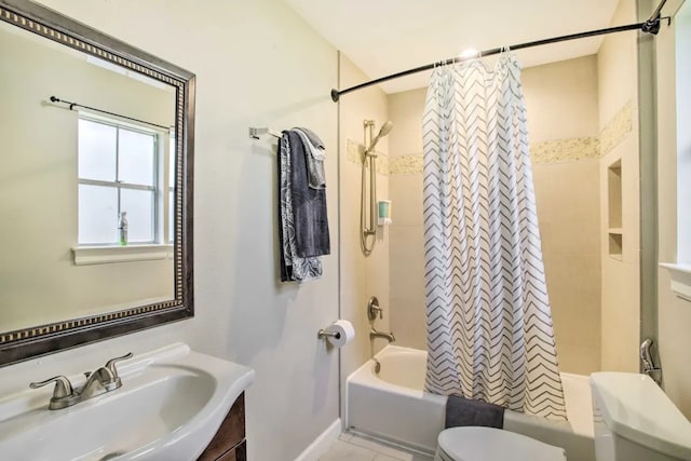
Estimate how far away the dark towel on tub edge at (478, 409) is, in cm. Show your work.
Edges: (444, 412), (504, 412)
Real span: about 32.8 cm
Span in the image = 504 - 444 = 60 px
Focal length: about 320 px
Depth = focal length * real span / span in the image = 320 * 32.8 / 60 = 174.9 cm
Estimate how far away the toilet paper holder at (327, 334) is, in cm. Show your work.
Edges: (317, 334), (340, 334)
Real span: about 14.2 cm
Span in the image = 340 - 317 = 23 px
Depth = focal length * real span / span in the image = 320 * 14.2 / 23 = 197.6 cm
